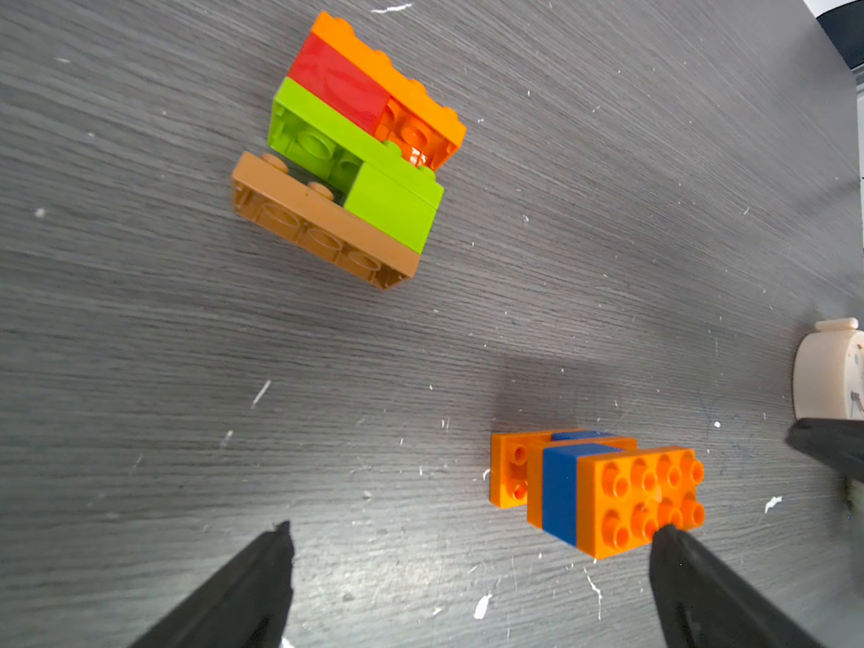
In the image seen by the wrist camera, must the arm shift upward or downward to aim at the orange oblong brick at (291,208)?
Answer: up
Going 10 cm along the direction the fingers point: short of the blue brick at (561,457) still? Answer yes or no.
Answer: No.
Ignoring left-right and up-down, how far ahead of the fingers along the approach axis is the orange oblong brick at (291,208) (centimetres)? Roughly is fine. Digits only.
Answer: 7
What lateral offset separates the blue brick at (561,457) from the gripper's fingertips (centimetres)? Roughly is fine. Digits only. Use signs: + is right.
Answer: +4
Looking at the image, how far left or right of the fingertips is the orange oblong brick at (291,208) (centimetres)? Roughly is fine. Digits only. Use signs: + is right.
Answer: -6
